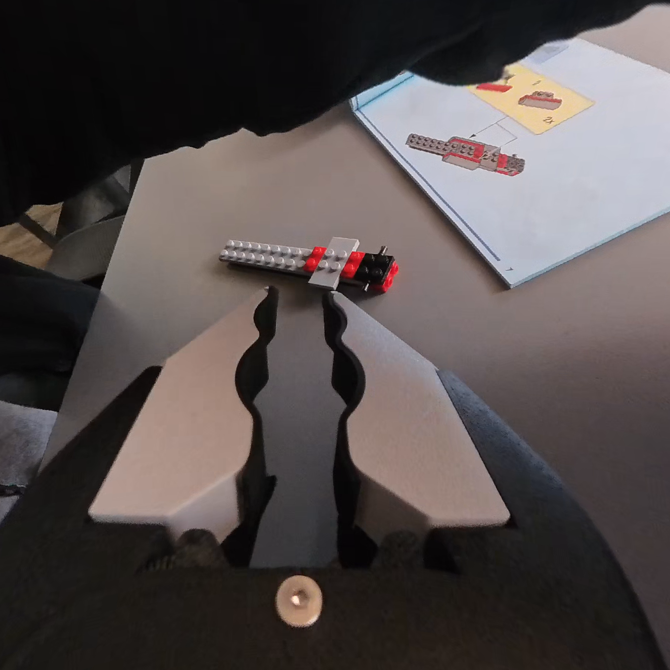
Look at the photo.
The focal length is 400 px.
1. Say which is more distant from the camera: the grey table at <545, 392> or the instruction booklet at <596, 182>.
instruction booklet
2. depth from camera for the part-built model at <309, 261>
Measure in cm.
21.9
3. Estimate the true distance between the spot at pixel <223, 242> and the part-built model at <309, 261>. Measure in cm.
9.0
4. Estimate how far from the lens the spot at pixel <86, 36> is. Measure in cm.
11.4
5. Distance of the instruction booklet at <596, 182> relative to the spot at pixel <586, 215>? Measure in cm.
2.1
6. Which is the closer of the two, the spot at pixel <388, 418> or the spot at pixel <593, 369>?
spot at pixel <388, 418>
